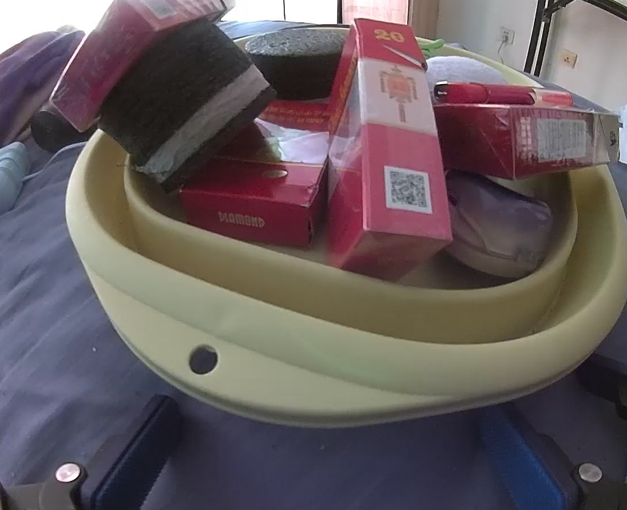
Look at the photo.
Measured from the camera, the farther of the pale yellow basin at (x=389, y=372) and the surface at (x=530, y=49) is the surface at (x=530, y=49).
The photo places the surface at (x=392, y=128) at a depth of 3.2in.
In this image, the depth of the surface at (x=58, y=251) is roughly 6.2in.
